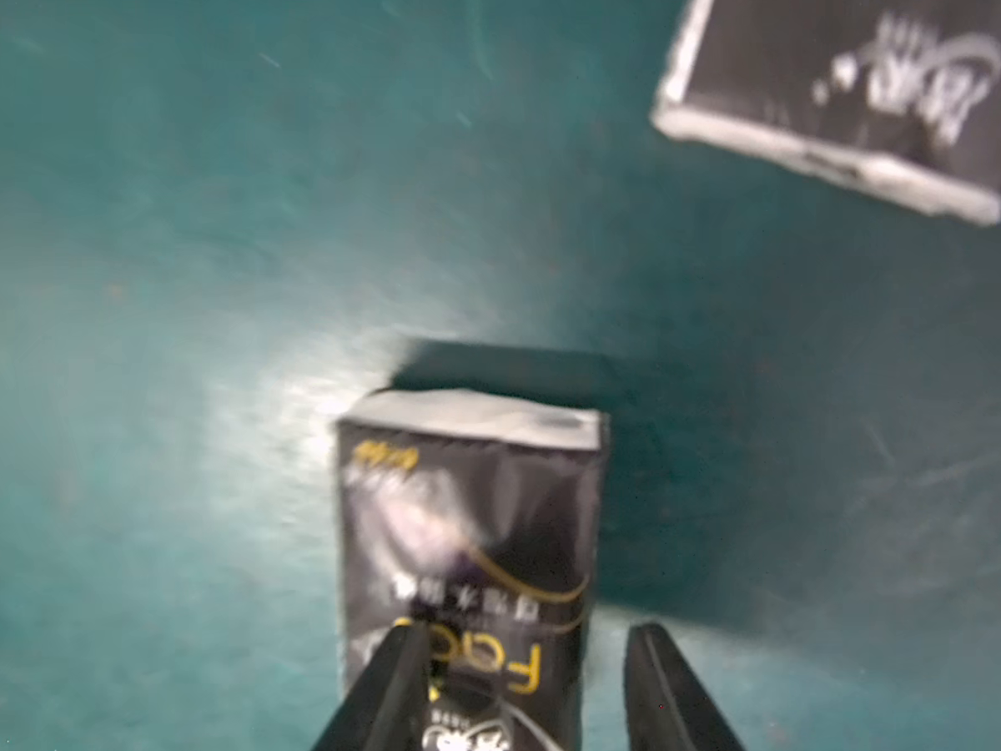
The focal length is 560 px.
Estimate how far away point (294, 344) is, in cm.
11.9
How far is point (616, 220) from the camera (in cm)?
10.3
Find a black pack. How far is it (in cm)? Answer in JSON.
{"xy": [470, 476], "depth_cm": 9.1}
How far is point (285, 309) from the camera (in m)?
0.12
